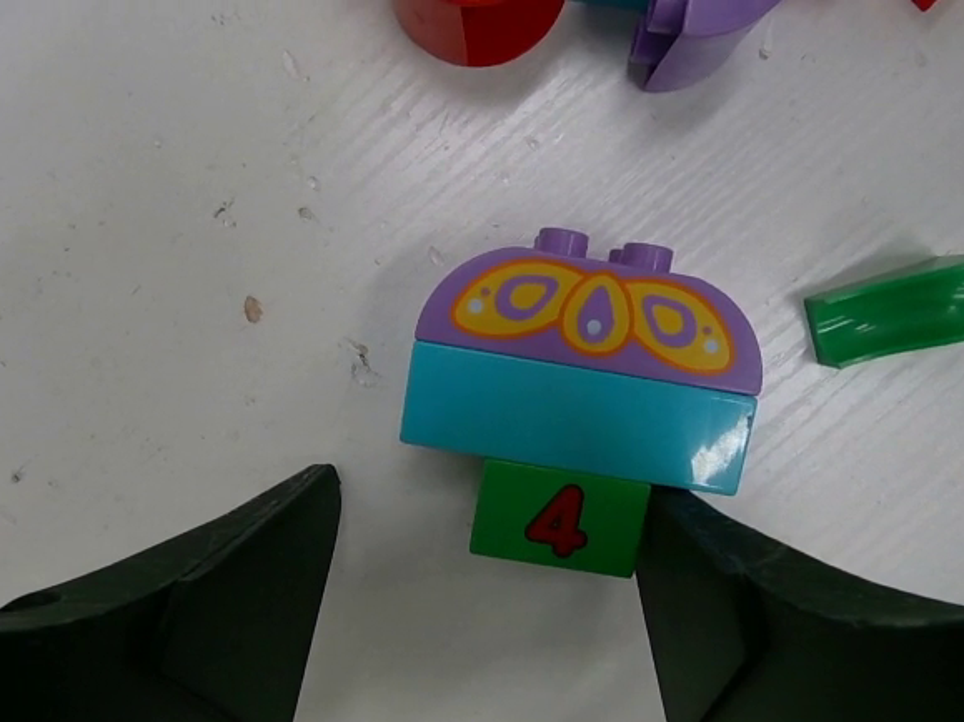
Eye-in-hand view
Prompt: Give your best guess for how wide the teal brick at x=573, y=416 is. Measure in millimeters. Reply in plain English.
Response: From the image, the width of the teal brick at x=573, y=416 is estimated at 18 mm.

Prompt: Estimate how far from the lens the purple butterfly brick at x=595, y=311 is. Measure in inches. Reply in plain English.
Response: Along the camera's viewing axis, the purple butterfly brick at x=595, y=311 is 4.5 in out.

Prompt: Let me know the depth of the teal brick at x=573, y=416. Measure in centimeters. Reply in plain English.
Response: In this image, the depth of the teal brick at x=573, y=416 is roughly 11.5 cm.

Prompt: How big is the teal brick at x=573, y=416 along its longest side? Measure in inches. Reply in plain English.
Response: Measured end to end, the teal brick at x=573, y=416 is approximately 2.4 in.

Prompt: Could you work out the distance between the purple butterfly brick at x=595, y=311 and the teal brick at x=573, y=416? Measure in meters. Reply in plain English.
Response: The distance from the purple butterfly brick at x=595, y=311 to the teal brick at x=573, y=416 is 0.019 m.

